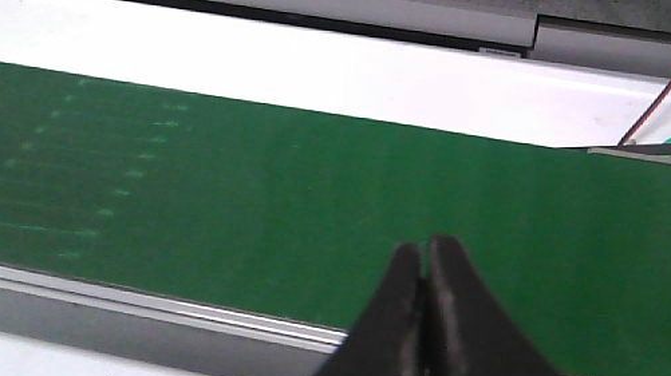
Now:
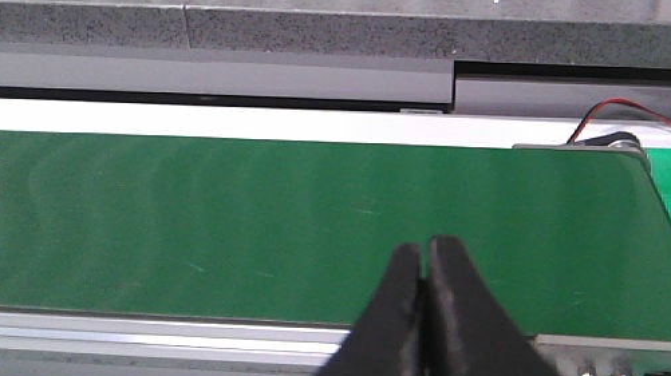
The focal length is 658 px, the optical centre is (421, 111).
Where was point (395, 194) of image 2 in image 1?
[474, 198]
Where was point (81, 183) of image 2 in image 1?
[194, 153]
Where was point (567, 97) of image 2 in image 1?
[650, 53]
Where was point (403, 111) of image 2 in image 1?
[482, 51]
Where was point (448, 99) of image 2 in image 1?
[528, 43]
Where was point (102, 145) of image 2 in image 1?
[209, 107]
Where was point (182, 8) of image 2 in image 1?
out of view
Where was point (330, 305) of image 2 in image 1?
hidden
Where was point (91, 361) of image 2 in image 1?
[213, 336]
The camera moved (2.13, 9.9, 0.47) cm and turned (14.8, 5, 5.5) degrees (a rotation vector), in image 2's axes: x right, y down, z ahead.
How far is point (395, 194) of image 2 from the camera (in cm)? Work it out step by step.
Match in image 1: (474, 198)
Lens distortion: small
Corrected for the turn = (474, 198) rotated by (-14.8, -5, -5.5) degrees = (435, 377)
Disparity in y = 377 - 194 = 183 px
Pixels from centre = 377 - 111 = 266 px
Depth = (focal length * move down - pixels from centre * move ahead) / disparity = (658 * 9.9 - 266 * 0.47) / 183 = (6514.2 - 125.02) / 183 = 6389.18 / 183 = 34.9 cm
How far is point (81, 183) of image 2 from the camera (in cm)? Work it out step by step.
Match in image 1: (194, 153)
Lens distortion: small
Corrected for the turn = (194, 153) rotated by (-14.8, -5, -5.5) degrees = (126, 363)
Disparity in y = 363 - 183 = 180 px
Pixels from centre = 363 - 111 = 252 px
Depth = (focal length * move down - pixels from centre * move ahead) / disparity = (658 * 9.9 - 252 * 0.47) / 180 = (6514.2 - 118.44) / 180 = 6395.76 / 180 = 35.5 cm
